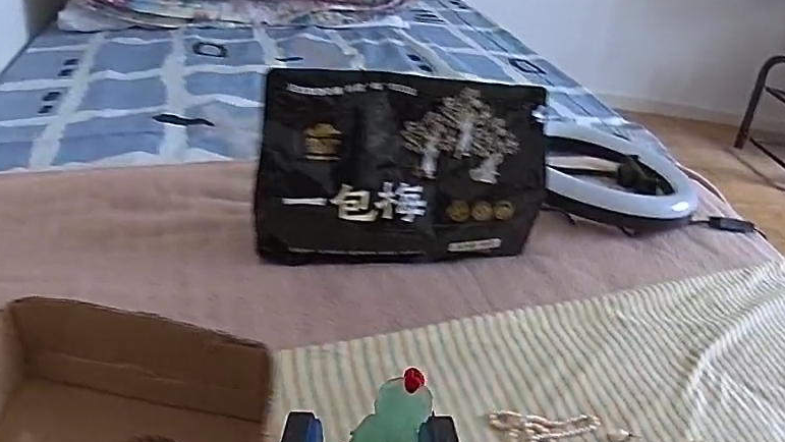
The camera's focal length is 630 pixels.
- What distance separates the black snack bag from the camera?
A. 480 mm
B. 313 mm
- A. 480 mm
- Quick one: depth of the cardboard box at [48, 384]?
A. 345 mm
B. 1589 mm
C. 741 mm
- A. 345 mm
- Does the black snack bag stretch wider than 200 mm?
A. Yes
B. No
- B. No
